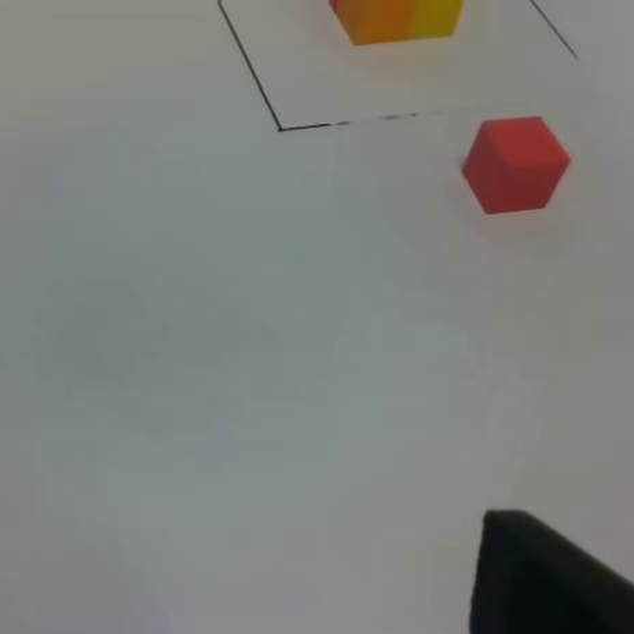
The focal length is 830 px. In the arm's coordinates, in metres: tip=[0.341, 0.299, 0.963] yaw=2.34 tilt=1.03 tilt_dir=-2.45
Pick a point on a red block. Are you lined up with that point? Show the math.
Red block: at (515, 164)
Spot straight below the gripper: below the image
Gap right in the image ≈ 0.202 m
Gap up in the image ≈ 0.308 m
Image right, in the arm's axes = (cos(yaw), sin(yaw)) = (cos(2.34), sin(2.34)) = (-0.696, 0.718)
Image up, in the arm's axes = (-sin(yaw), cos(yaw)) = (-0.718, -0.696)
Move = gap right × image right + gap up × image up = 0.202 × (-0.696, 0.718) + 0.308 × (-0.718, -0.696) = (-0.362, -0.069) m
Goal = tip + move = (0.341, 0.299) + (-0.362, -0.069) = (-0.021, 0.230) m
Length of the move = √((-0.362)² + (-0.069)²) = 0.369 m
Lined up (within 0.02 m)? 0.369 ≥ 0.02, so no
